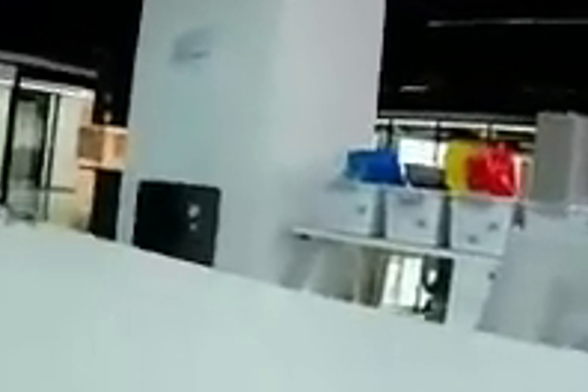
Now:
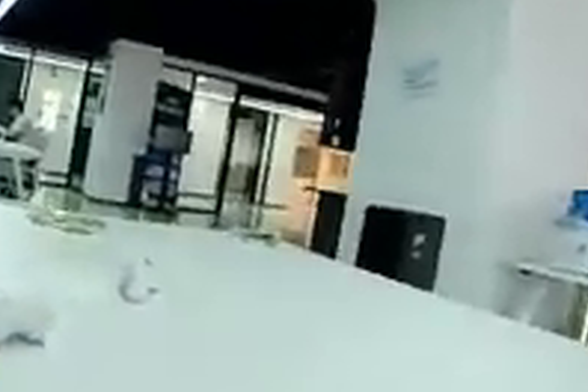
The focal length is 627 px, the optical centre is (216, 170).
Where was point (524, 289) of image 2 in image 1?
[304, 254]
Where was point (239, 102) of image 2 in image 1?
[19, 85]
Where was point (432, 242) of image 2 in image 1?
[207, 213]
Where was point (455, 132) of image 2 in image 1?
[227, 100]
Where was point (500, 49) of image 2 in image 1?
[270, 16]
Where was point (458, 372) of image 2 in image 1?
[204, 340]
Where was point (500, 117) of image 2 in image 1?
[271, 83]
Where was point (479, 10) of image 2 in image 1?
out of view
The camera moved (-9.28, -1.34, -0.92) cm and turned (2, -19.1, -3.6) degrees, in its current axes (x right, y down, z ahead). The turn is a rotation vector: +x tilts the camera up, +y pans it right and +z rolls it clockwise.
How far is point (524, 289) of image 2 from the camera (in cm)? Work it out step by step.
Same point in image 1: (304, 254)
Lens distortion: too large to triangulate
Estimated depth ~ 281.2 cm
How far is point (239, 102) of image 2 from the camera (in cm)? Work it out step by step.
Same point in image 1: (19, 85)
Lens distortion: too large to triangulate
Estimated depth ~ 551.3 cm
